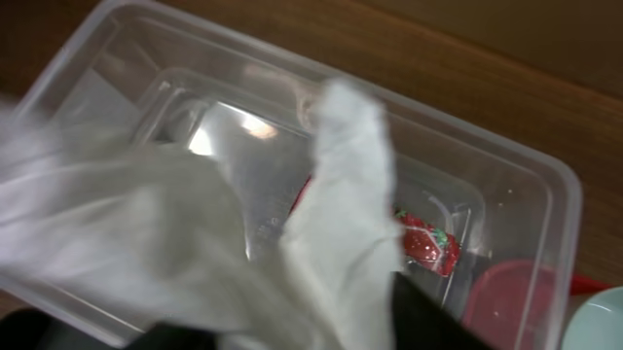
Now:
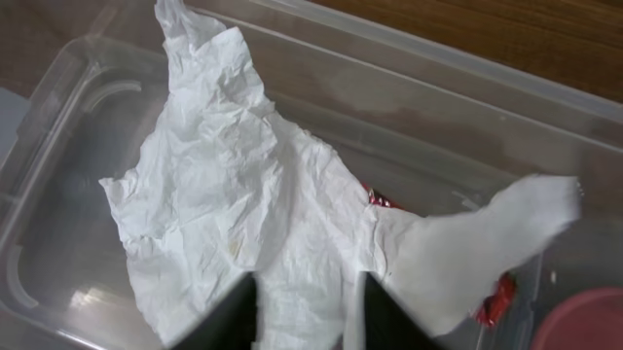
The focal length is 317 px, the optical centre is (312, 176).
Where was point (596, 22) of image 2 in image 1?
[527, 82]
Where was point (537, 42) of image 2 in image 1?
[487, 92]
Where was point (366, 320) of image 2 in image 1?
on the gripper
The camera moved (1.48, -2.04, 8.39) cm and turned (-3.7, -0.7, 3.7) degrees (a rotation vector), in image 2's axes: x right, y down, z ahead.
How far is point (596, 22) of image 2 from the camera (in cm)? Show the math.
In image 1: (527, 82)
Lens distortion: small
Corrected for the turn = (527, 82) rotated by (3.7, 0.7, -3.7) degrees = (530, 44)
Parallax in x = 530 - 596 = -66 px
Pixels from centre = 530 - 312 = 218 px
Depth = (focal length * move right - pixels from centre * move ahead) / parallax = (317 * 1.48 - 218 * 8.39) / (-66) = (469.16 - 1829.02) / (-66) = -1359.86 / (-66) = 20.6 cm
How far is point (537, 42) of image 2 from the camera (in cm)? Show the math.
In image 1: (487, 92)
Lens distortion: small
Corrected for the turn = (487, 92) rotated by (3.7, 0.7, -3.7) degrees = (489, 57)
Parallax in x = 489 - 537 = -48 px
Pixels from centre = 489 - 312 = 177 px
Depth = (focal length * move right - pixels from centre * move ahead) / parallax = (317 * 1.48 - 177 * 8.39) / (-48) = (469.16 - 1485.03) / (-48) = -1015.87 / (-48) = 21.2 cm
